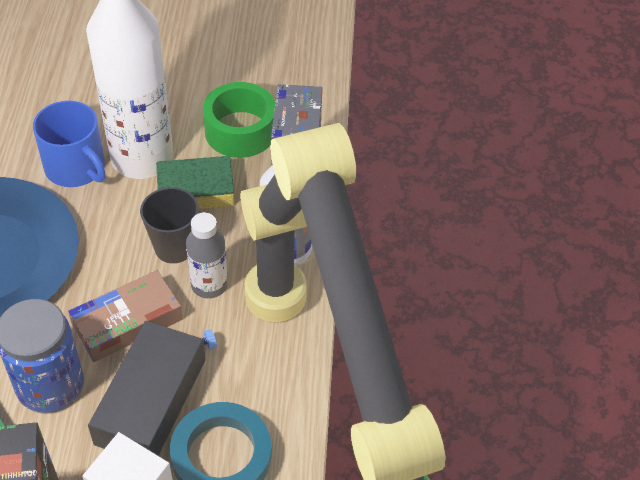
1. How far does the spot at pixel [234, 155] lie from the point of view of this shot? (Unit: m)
1.53 metres
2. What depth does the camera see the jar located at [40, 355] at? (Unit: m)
1.18 metres
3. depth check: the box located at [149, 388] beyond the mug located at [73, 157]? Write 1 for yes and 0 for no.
0
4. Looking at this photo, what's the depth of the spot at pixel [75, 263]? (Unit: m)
1.41 metres
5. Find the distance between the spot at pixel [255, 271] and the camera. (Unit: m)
1.37 metres
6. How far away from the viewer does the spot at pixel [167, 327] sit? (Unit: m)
1.29 metres
